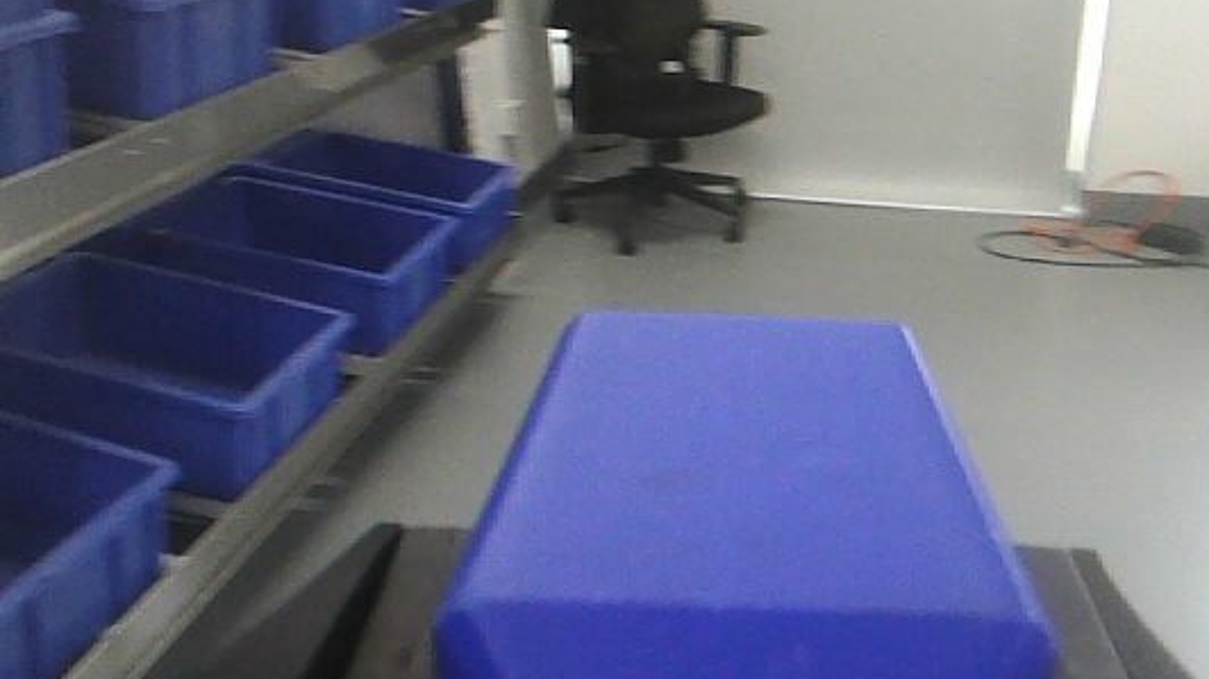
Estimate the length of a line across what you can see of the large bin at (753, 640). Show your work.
Actual span ~ 4.3 cm
Opposite edges: (437, 640), (1053, 640)
Span in pixels = 1053 - 437 = 616 px
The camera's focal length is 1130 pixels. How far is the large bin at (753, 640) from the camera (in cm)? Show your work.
Distance from the camera = focal length * actual span / span in pixels = 1130 * 4.3 / 616 = 7.9 cm
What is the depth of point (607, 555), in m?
0.086
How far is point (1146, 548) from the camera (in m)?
1.888
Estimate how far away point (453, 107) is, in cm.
285.7
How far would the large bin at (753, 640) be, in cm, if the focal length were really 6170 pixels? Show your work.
Distance from the camera = focal length * actual span / span in pixels = 6170 * 4.3 / 616 = 43.1 cm
